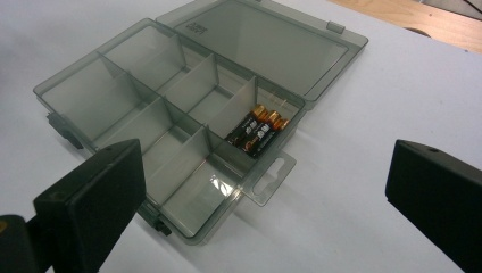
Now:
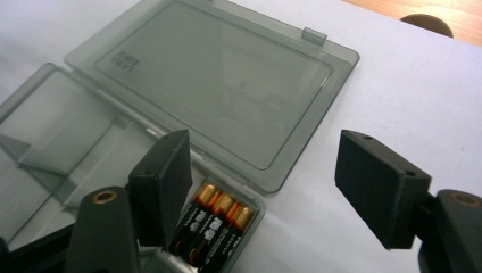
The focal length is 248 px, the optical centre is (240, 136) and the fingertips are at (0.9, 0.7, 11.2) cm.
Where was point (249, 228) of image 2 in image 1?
[287, 126]
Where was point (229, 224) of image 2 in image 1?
[275, 129]
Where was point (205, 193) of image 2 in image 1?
[257, 110]
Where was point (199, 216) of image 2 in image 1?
[252, 123]
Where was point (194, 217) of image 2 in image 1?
[249, 123]
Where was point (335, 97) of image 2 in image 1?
[350, 65]
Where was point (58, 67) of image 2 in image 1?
[155, 20]
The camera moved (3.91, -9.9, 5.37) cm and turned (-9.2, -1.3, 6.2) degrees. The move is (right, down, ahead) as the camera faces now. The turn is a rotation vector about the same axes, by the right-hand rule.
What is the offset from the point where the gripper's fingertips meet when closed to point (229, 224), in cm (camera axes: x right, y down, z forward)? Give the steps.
In image 1: (275, 129)
Lens distortion: small
Corrected for the turn = (275, 129) rotated by (9.2, 1.3, -6.2) degrees = (278, 84)
Disparity in y = 84 - 224 = -140 px
Pixels from centre = 84 - 136 = -52 px
Depth = (focal length * move down - pixels from centre * move ahead) / disparity = (248 * (-9.9) - (-52) * 5.37) / (-140) = (-2455.2 - (-279.24)) / (-140) = -2175.96 / (-140) = 15.5 cm
Right of the camera = (x - centre x) * depth / focal length = (229 - 240) * 15.5 / 248 = -0.7 cm
Down from the camera = (y - centre y) * depth / focal length = (224 - 136) * 15.5 / 248 = 5.5 cm
Offset = (right, down, depth) - fingertips = (-0.7, 5.5, 15.5) - (0.9, 0.7, 11.2) = (-1.6, 4.8, 4.3) cm
Is that point where the fingertips would close? no
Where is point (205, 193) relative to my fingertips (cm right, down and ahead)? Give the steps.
In image 1: (257, 110)
Lens distortion: small
Corrected for the turn = (257, 110) rotated by (9.2, 1.3, -6.2) degrees = (258, 67)
Disparity in y = 67 - 193 = -126 px
Pixels from centre = 67 - 136 = -69 px
Depth = (focal length * move down - pixels from centre * move ahead) / disparity = (248 * (-9.9) - (-69) * 5.37) / (-126) = (-2455.2 - (-370.53)) / (-126) = -2084.67 / (-126) = 16.5 cm
Right of the camera = (x - centre x) * depth / focal length = (205 - 240) * 16.5 / 248 = -2.3 cm
Down from the camera = (y - centre y) * depth / focal length = (193 - 136) * 16.5 / 248 = 3.8 cm
Offset = (right, down, depth) - fingertips = (-2.3, 3.8, 16.5) - (0.9, 0.7, 11.2) = (-3.2, 3.1, 5.3) cm
Is that point where the fingertips would close? no
